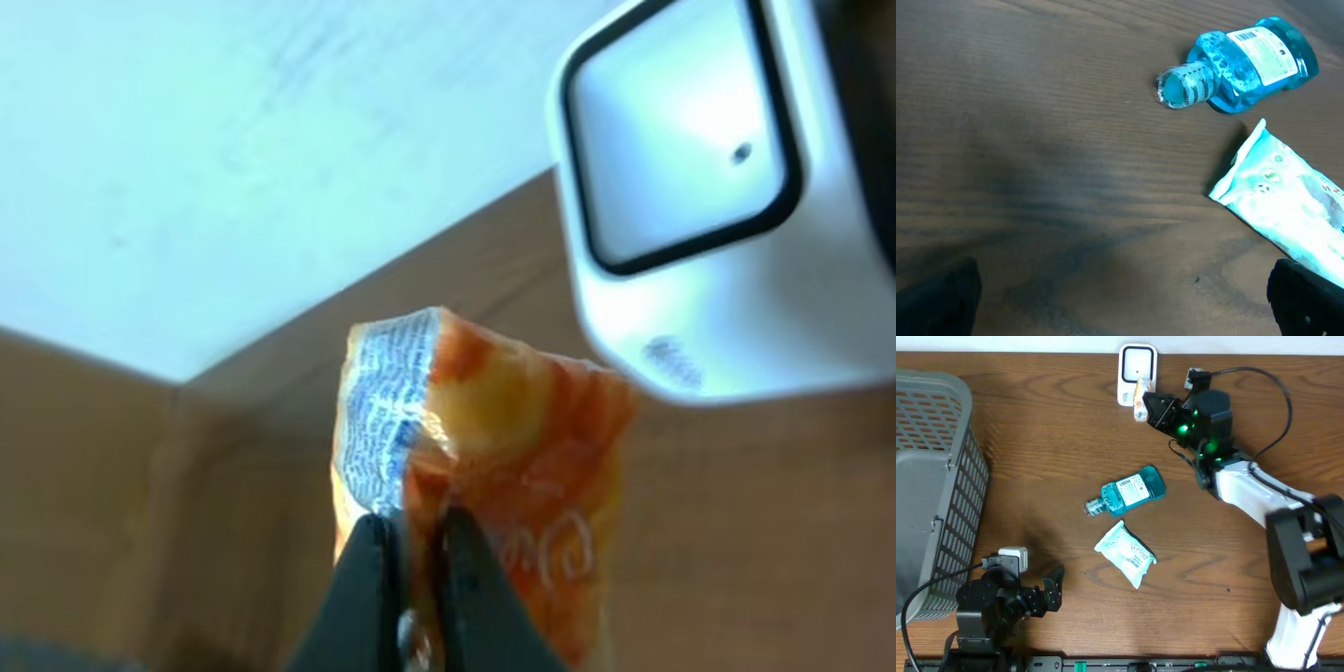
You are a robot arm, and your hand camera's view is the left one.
Report the depth value at the white scanner at (x=714, y=190). In inches, please.
Answer: 7.5
What is the range offset of the point at (x=292, y=311) behind the small orange packet at (x=500, y=481)? In inches, please.
Answer: 19.4
I'm trying to tell which is farther from the camera, the point at (x=196, y=174) or the point at (x=252, y=497).
Answer: point at (x=252, y=497)
Between the small orange packet at (x=500, y=481) and the white scanner at (x=714, y=190), how far is it? In inches, please.
Answer: 5.2
Along the viewing direction, how far away is the point at (x=218, y=111)? In inches, please.
Answer: 14.1
